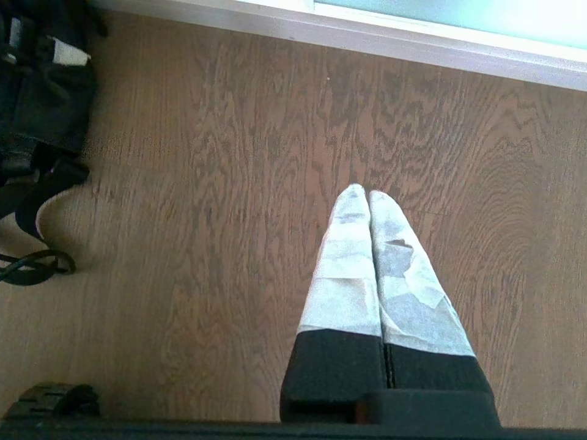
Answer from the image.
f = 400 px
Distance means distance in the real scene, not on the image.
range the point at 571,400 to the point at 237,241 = 56.9 cm
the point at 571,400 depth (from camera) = 56.3 cm
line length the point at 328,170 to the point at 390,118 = 12.3 cm
